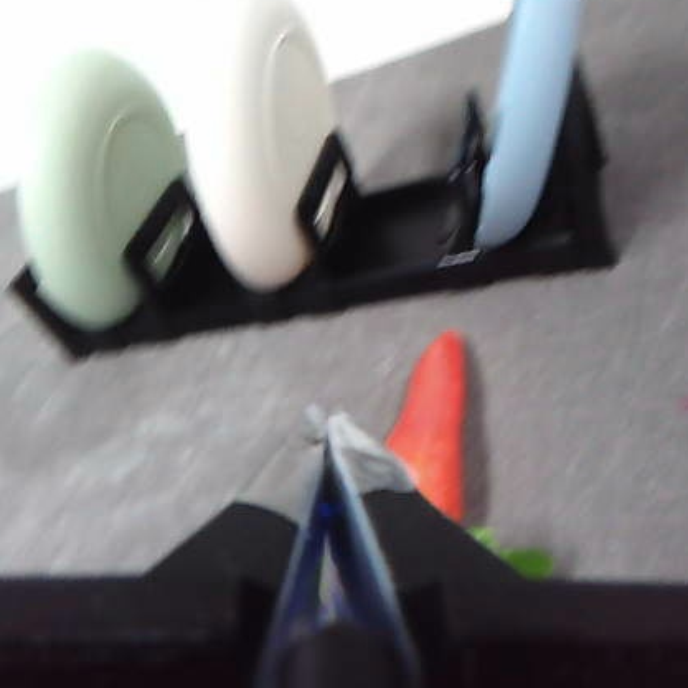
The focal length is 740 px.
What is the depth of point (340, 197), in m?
0.49
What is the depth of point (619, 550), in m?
0.29
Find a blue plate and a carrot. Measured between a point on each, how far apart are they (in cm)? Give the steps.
Blue plate: at (533, 61), depth: about 32.3 cm
Carrot: at (434, 424), depth: about 34.5 cm
Offset across the image: about 16.6 cm
Depth offset = 34.5 - 32.3 = 2.2 cm
Total distance = sqrt(offset across the image^2 + depth offset^2) = sqrt(16.6^2 + 2.2^2) = 16.7 cm
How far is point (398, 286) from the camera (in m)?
0.45
